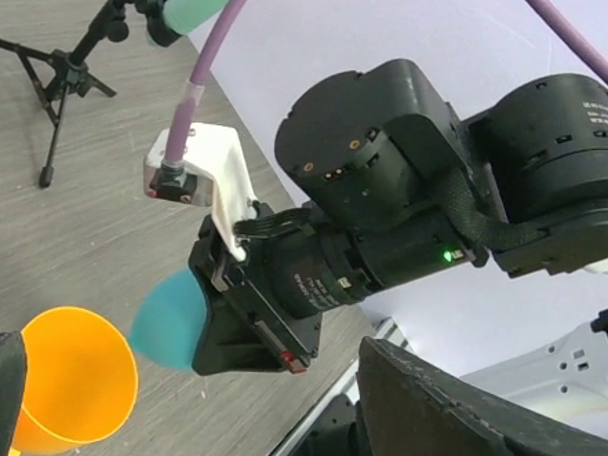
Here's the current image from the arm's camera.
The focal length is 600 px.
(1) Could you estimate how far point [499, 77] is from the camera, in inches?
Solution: About 30.7 inches
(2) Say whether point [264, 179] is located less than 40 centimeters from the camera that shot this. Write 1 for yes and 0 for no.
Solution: 0
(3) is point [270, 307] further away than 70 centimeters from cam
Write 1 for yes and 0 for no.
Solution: 0
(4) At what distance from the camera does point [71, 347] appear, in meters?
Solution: About 0.369 meters
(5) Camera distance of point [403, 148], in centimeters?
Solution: About 26.5 centimeters
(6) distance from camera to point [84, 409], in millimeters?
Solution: About 369 millimeters
